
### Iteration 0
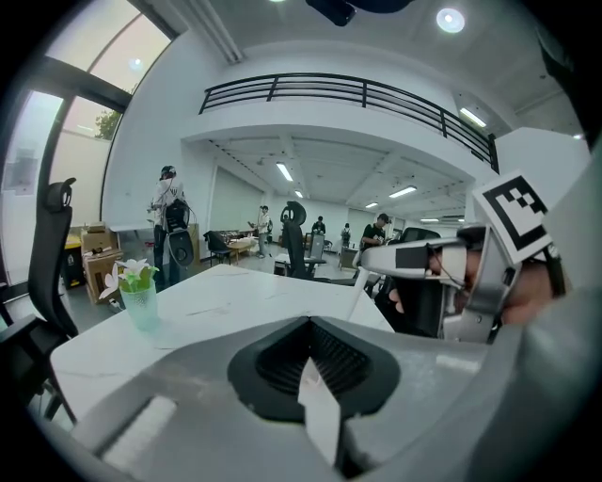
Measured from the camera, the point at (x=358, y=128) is 1.5 meters away.
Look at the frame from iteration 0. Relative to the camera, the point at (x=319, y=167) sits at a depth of 3.3 meters.

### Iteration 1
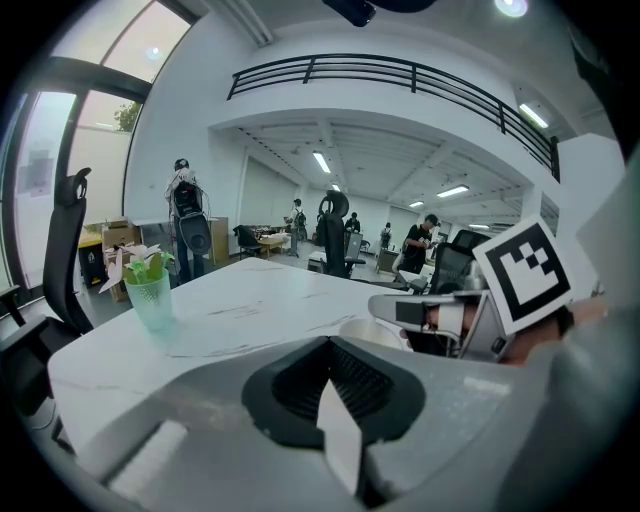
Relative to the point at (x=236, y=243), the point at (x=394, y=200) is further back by 1.3 meters.
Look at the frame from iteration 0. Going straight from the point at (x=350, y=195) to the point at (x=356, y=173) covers 1.3 meters.
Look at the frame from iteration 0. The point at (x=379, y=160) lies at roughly 2.3 meters from the camera.
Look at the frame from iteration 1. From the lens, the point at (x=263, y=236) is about 3.9 meters away.
